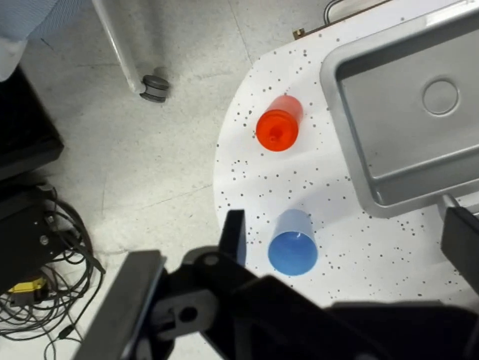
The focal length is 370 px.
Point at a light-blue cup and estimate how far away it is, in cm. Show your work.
Position in the image: (291, 248)
Endpoints: (271, 242), (314, 242)
Apparent size = 314 - 271 = 43 px
Real size: about 4.0 cm
Distance from the camera = focal length * real size / apparent size = 370 * 4.0 / 43 = 34.4 cm
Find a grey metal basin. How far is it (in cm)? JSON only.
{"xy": [462, 93], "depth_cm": 41.7}
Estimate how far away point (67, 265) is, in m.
1.104
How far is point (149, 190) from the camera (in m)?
1.025
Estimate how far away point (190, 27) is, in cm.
89.3
